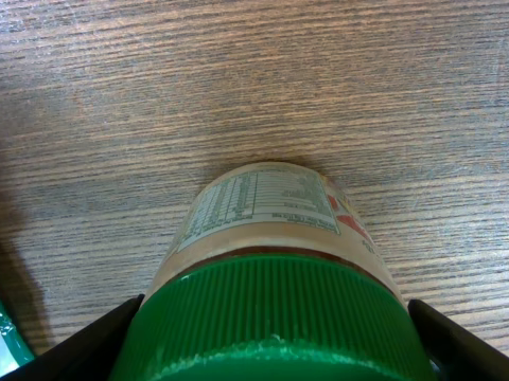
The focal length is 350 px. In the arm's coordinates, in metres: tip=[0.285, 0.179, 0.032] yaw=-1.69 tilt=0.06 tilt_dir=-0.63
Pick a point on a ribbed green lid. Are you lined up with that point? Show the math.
Ribbed green lid: at (275, 318)
Where the gripper would land: (273, 237)
Gap right in the image: about 0.000 m
Gap up in the image: about 0.028 m (measured parallel to the ground, though from here the point appears below the landing spot)
Image right, in the arm's axes = (cos(yaw), sin(yaw)) = (cos(-1.69), sin(-1.69)) = (-0.119, -0.993)
Image up, in the arm's axes = (-sin(yaw), cos(yaw)) = (0.993, -0.119)
Move = gap right * image right + gap up * image up = 0.000 * (-0.119, -0.993) + 0.028 * (0.993, -0.119) = (0.028, -0.003) m
New position = tip + move = (0.285, 0.179) + (0.028, -0.003) = (0.313, 0.176) m
Distance to move = sqrt(0.028^2 + (-0.003)^2) = 0.028 m
Lined up (within 0.02 m)? 0.028 >= 0.02, so no
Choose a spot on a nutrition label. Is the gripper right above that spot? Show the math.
Nutrition label: at (259, 206)
Where the gripper would land: (273, 237)
Gap right in the image: about -0.004 m
Gap up in the image: about 0.032 m
Image right, in the arm's axes = (cos(yaw), sin(yaw)) = (cos(-1.69), sin(-1.69)) = (-0.119, -0.993)
Image up, in the arm's axes = (-sin(yaw), cos(yaw)) = (0.993, -0.119)
Move = gap right * image right + gap up * image up = -0.004 * (-0.119, -0.993) + 0.032 * (0.993, -0.119) = (0.032, 0.000) m
New position = tip + move = (0.285, 0.179) + (0.032, 0.000) = (0.317, 0.179) m
Distance to move = sqrt(0.032^2 + 0.000^2) = 0.032 m
Lined up (within 0.02 m)? 0.032 >= 0.02, so no
